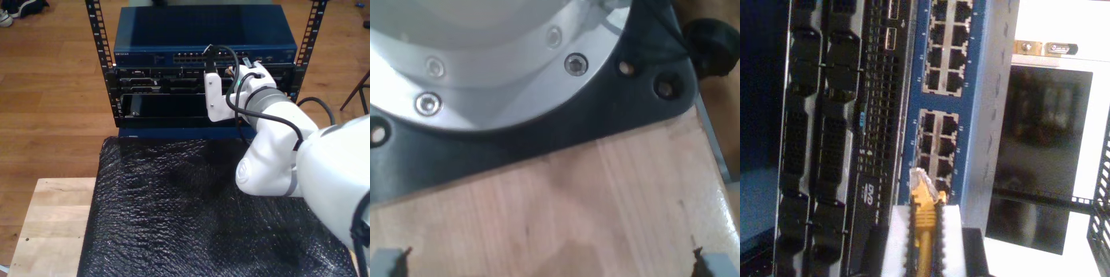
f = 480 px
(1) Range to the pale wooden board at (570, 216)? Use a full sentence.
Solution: The camera sees the pale wooden board at (570, 216) at a depth of 0.186 meters.
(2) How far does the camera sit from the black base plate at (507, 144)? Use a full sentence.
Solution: The black base plate at (507, 144) has a depth from the camera of 0.184 meters.
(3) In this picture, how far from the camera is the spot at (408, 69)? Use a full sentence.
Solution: Measured from the camera, the spot at (408, 69) is 0.167 meters away.
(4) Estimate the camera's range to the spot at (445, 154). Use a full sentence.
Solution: In this image, the depth of the spot at (445, 154) is roughly 0.182 meters.
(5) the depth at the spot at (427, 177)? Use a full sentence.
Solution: Looking through the camera, the spot at (427, 177) is about 0.180 meters away.
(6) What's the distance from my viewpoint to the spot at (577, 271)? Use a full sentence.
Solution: The image puts the spot at (577, 271) at a depth of 0.184 meters.
